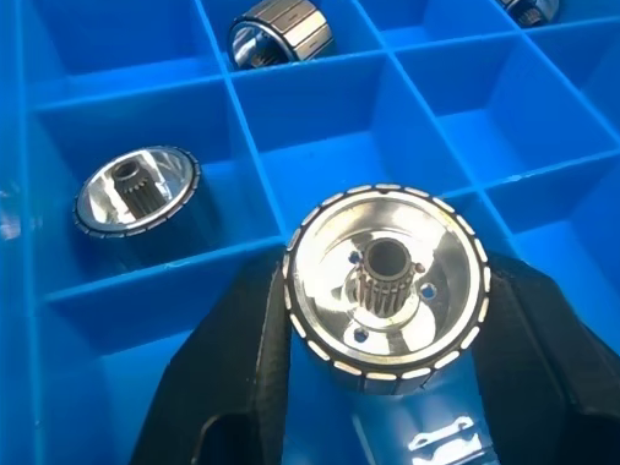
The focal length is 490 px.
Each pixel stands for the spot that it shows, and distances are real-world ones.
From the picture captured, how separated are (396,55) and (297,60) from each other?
0.110 ft

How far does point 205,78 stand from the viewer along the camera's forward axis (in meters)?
0.144

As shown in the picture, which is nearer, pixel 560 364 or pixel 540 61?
pixel 560 364

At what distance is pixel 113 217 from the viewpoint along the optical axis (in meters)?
0.130

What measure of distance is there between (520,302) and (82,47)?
0.569 feet

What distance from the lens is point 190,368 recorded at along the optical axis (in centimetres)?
6.9

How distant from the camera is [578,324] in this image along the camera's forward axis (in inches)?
2.82

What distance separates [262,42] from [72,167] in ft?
0.251

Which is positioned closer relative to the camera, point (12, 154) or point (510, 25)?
point (12, 154)

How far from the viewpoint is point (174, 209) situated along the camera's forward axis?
0.129 m

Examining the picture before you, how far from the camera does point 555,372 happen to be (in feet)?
0.213

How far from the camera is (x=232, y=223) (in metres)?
0.156

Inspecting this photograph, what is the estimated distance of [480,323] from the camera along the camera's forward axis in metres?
0.085

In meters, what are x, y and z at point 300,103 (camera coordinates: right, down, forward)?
(-0.003, -0.044, 0.162)

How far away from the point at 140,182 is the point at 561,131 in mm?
135

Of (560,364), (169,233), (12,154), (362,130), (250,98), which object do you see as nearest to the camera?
(560,364)

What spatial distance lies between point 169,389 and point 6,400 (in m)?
0.028

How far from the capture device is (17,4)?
13.9 centimetres

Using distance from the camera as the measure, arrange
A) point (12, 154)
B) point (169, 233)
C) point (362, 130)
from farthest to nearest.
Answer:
point (362, 130)
point (169, 233)
point (12, 154)

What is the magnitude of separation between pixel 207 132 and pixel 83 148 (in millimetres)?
37

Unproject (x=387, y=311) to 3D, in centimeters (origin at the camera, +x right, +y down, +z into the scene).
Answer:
(1.5, 1.5, 9.2)

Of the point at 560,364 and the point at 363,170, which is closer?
the point at 560,364

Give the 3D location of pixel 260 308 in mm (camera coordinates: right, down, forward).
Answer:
(-8, 13, 80)
